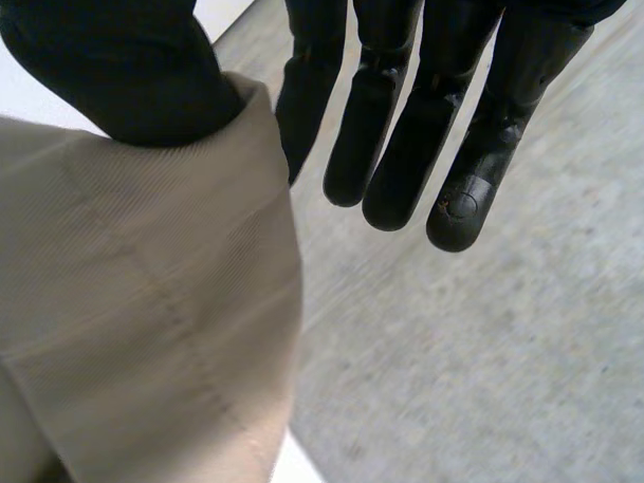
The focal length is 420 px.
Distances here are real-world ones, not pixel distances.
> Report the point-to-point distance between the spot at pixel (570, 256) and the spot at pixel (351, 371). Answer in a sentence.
In the real scene, the spot at pixel (570, 256) and the spot at pixel (351, 371) are separated by 0.388 m, point to point.
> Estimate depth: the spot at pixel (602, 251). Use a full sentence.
The camera's distance to the spot at pixel (602, 251) comes out to 0.612 m.
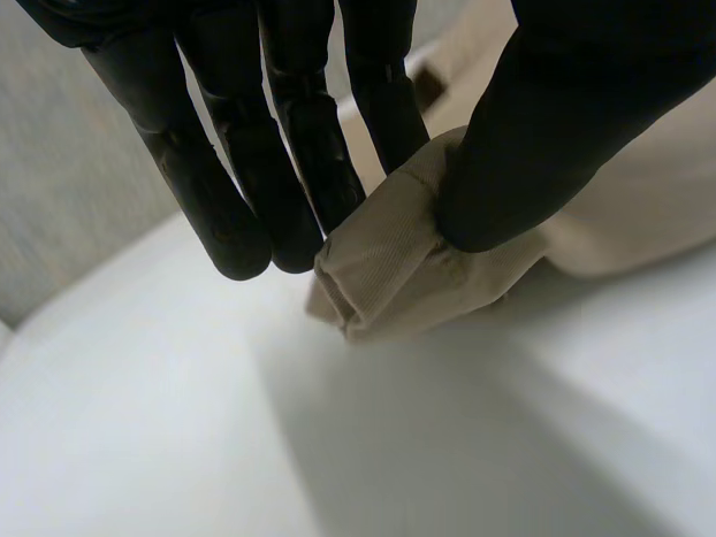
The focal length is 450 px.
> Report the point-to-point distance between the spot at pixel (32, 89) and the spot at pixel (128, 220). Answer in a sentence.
In the real scene, the spot at pixel (32, 89) and the spot at pixel (128, 220) are separated by 0.179 m, point to point.
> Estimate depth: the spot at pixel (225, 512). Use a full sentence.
The camera's distance to the spot at pixel (225, 512) comes out to 0.238 m.
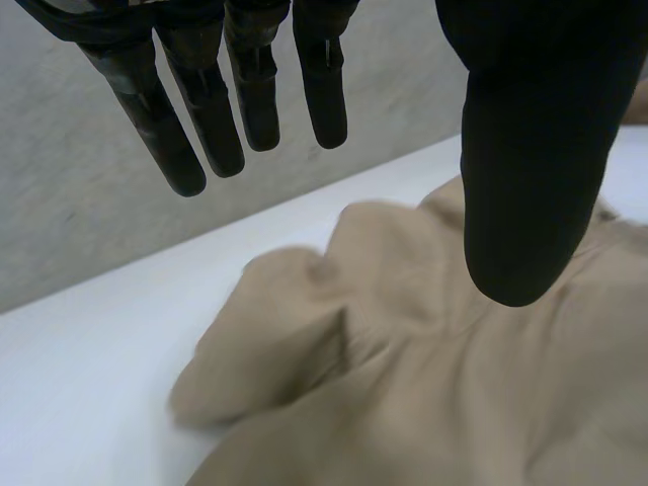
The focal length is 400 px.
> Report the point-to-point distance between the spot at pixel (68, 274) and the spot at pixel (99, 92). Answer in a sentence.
In the real scene, the spot at pixel (68, 274) and the spot at pixel (99, 92) are separated by 0.278 m, point to point.
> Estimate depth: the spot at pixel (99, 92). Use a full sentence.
The camera's distance to the spot at pixel (99, 92) comes out to 0.573 m.
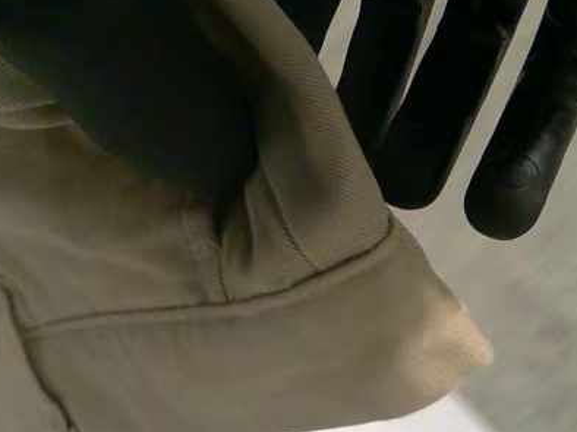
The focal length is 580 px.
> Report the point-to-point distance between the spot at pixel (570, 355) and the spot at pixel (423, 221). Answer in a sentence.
In the real scene, the spot at pixel (570, 355) and the spot at pixel (423, 221) are separated by 0.248 m, point to point.
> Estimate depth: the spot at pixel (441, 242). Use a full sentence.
The camera's distance to the spot at pixel (441, 242) comes out to 0.759 m.
